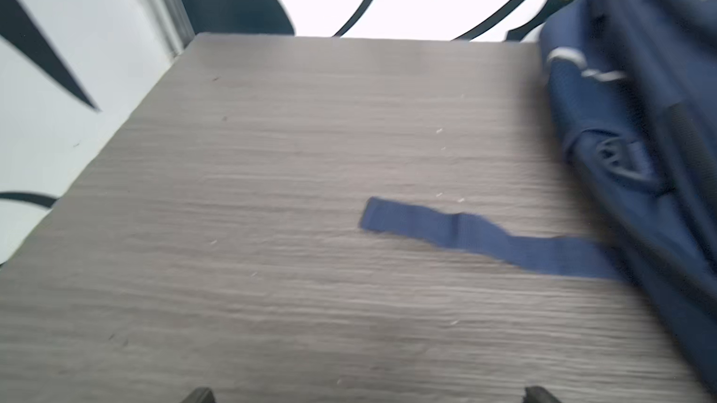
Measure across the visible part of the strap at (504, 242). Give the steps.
Physical size ≈ 15.2 cm
Opposite edges: (364, 212), (621, 268)
Apparent size = √((621 − 364)² + (268 − 212)²) = 263 px
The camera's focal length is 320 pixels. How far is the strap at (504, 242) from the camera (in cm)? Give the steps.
Distance = focal length × physical size / apparent size = 320 × 15.2 / 263 = 18.5 cm
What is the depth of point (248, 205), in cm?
21.9
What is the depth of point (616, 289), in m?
0.174
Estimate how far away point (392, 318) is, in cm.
16.6
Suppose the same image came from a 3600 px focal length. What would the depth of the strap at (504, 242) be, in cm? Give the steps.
Distance = focal length × physical size / apparent size = 3600 × 15.2 / 263 = 208.1 cm
